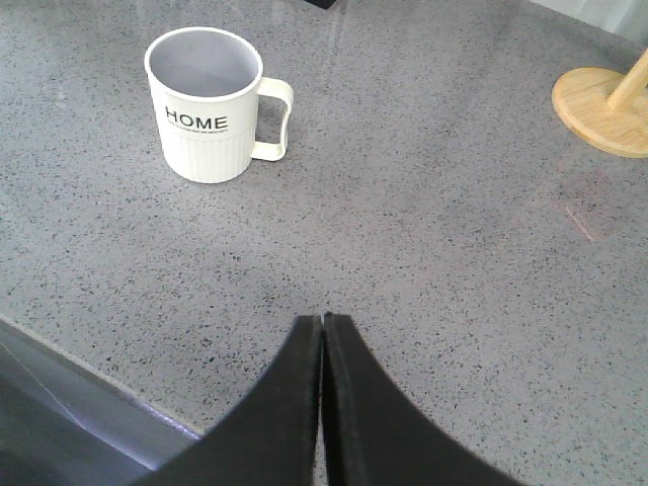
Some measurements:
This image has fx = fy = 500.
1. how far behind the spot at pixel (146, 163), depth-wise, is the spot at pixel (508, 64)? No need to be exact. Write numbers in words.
six inches
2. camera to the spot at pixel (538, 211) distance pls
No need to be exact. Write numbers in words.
eighteen inches
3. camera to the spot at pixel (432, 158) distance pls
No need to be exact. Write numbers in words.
nineteen inches
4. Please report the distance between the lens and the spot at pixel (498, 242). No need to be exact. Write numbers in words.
seventeen inches
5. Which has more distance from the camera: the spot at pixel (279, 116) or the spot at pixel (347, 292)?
the spot at pixel (279, 116)
